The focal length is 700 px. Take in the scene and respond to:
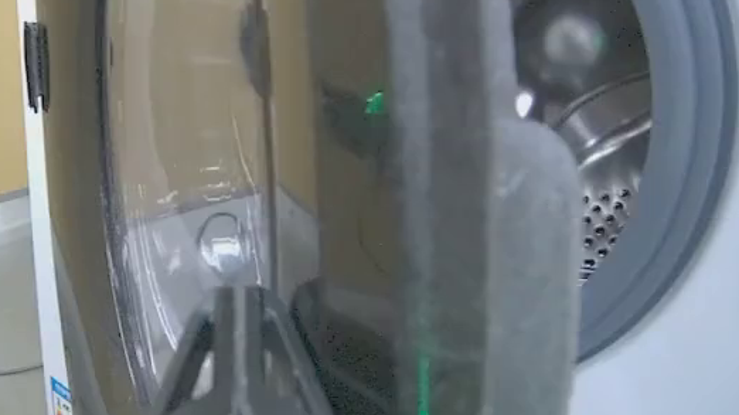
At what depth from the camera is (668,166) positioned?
32.9 cm

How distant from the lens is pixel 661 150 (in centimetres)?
32.8

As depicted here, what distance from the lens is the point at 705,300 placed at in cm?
33.9

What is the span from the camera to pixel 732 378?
0.34m

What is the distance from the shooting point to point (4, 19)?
1045 mm

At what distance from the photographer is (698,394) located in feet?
1.15

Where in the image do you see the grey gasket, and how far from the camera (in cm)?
(690, 48), 31.2 cm

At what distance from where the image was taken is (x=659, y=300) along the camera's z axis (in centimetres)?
35.0

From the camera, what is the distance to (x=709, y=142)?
320mm

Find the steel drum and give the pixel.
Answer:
(578, 133)
